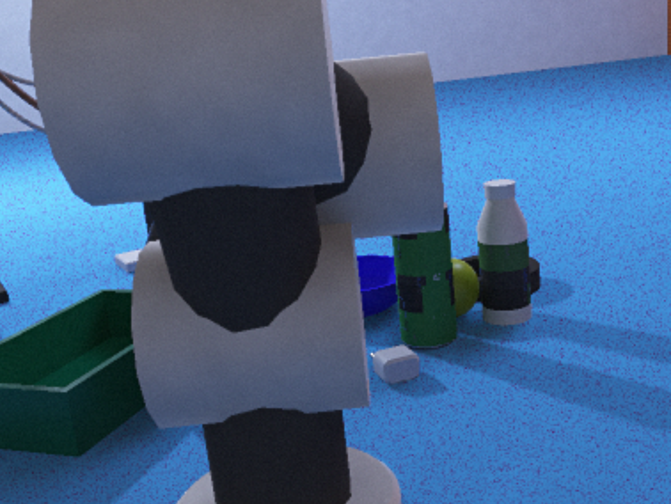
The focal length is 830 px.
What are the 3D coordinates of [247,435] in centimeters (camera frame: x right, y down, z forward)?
(-4.5, 9.5, 43.6)

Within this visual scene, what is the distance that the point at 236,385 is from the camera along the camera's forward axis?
1.369ft

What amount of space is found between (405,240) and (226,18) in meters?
0.439

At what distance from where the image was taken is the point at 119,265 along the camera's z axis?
1.172 m

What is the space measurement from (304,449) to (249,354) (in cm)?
6.8

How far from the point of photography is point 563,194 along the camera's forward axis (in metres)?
1.323

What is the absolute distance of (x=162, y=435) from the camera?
0.660 m

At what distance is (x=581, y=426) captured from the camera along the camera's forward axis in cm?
59.2

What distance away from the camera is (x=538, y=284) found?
89.0 cm

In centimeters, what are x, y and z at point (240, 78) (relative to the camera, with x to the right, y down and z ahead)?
(-3.6, -6.5, 31.9)

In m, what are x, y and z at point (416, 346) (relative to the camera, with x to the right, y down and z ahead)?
(0.074, 0.087, 0.763)

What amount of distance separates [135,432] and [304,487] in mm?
268

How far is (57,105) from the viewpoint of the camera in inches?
12.71

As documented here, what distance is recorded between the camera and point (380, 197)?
1.438ft

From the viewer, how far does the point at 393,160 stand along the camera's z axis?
0.429m
